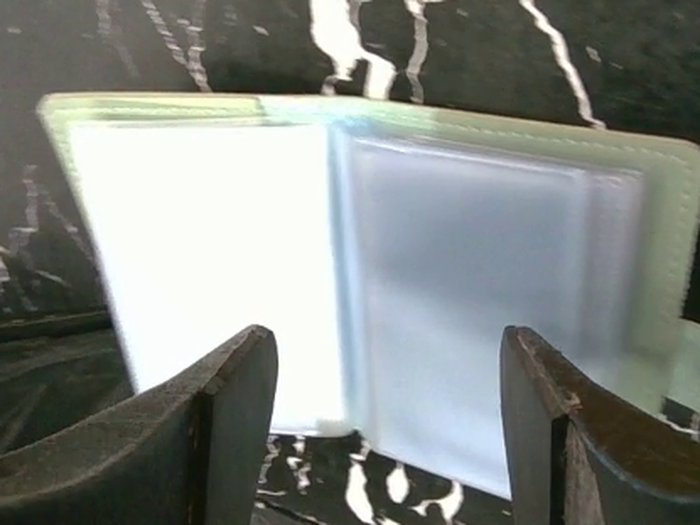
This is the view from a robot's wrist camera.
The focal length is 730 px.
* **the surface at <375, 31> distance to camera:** 162 mm
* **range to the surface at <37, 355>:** 203 mm
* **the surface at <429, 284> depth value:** 173 mm
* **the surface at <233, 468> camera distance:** 117 mm
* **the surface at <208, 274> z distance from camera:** 195 mm
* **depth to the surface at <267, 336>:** 143 mm
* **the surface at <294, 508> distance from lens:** 267 mm
